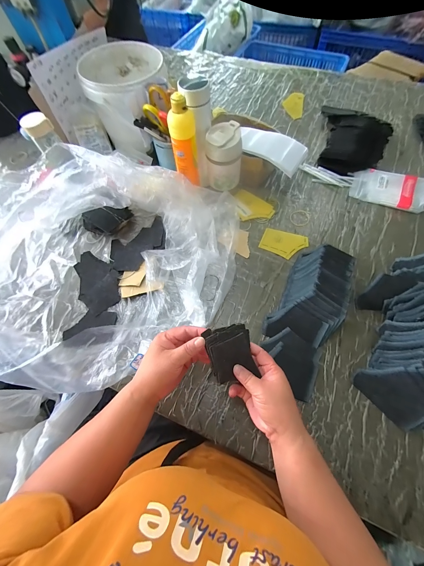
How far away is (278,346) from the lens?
42.7cm

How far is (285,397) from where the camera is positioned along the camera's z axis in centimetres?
31.6

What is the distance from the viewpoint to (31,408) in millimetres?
591

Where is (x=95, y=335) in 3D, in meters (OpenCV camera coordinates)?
(-0.216, 0.097, 0.421)

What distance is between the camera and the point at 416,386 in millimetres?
364

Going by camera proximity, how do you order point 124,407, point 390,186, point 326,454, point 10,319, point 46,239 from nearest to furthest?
1. point 124,407
2. point 326,454
3. point 10,319
4. point 46,239
5. point 390,186

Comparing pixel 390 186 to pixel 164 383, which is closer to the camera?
pixel 164 383

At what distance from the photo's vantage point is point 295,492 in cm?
27.8

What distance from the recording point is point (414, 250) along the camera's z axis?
51.2cm

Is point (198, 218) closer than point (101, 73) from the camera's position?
Yes

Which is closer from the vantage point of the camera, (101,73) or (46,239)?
(46,239)

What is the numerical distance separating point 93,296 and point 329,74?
1.062 m

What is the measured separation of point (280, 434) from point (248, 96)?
98.2 centimetres

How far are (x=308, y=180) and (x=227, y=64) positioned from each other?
66.4 centimetres

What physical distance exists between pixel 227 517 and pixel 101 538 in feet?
0.370

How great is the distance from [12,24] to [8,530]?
96.0 centimetres

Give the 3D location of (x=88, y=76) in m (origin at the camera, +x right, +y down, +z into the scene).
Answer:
(-0.312, -0.519, 0.573)

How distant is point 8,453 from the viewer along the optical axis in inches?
20.99

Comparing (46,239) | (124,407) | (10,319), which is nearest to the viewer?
(124,407)

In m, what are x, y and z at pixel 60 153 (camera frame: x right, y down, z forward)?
(-0.271, -0.230, 0.405)

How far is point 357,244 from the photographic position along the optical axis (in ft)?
1.731

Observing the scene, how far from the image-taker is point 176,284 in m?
0.487

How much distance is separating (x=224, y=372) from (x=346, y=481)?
0.246 meters
